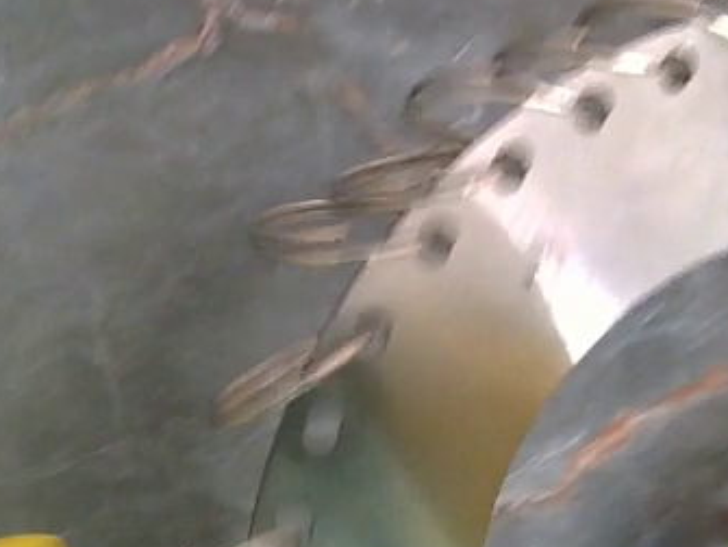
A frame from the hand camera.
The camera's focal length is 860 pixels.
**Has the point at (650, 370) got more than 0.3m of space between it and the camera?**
Nope

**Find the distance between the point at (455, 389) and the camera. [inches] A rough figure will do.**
The point at (455, 389) sits about 4in away.

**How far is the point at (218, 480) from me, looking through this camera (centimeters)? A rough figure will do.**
Looks like 12cm.

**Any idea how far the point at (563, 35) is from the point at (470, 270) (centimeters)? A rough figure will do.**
Roughly 8cm.

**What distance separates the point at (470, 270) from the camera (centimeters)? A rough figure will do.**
9cm or so.

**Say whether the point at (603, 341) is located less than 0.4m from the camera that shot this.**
Yep

